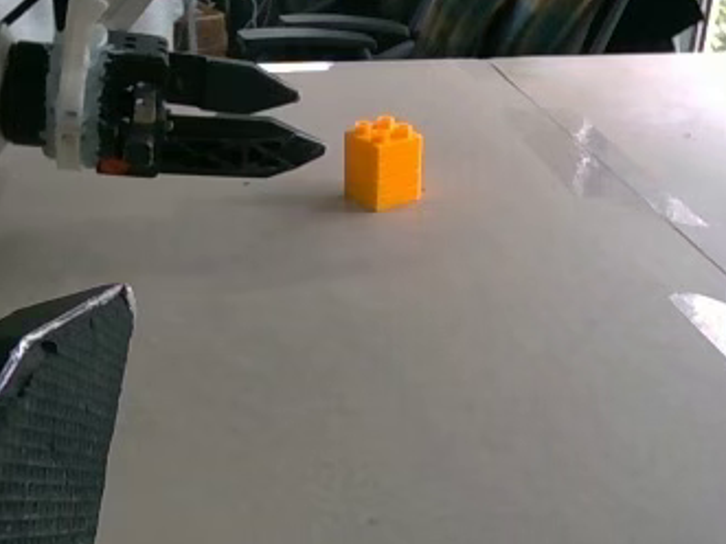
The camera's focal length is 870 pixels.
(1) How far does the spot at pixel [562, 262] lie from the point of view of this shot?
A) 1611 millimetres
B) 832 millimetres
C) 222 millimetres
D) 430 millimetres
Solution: D
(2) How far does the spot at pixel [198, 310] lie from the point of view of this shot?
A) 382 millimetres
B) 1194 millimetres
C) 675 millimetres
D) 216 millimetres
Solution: A
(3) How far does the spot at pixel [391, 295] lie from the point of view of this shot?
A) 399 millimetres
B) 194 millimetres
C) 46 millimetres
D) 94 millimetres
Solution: A
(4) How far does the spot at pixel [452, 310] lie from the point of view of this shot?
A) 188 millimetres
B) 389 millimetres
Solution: B
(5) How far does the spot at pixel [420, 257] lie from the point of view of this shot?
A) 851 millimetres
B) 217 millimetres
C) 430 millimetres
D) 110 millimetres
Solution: C
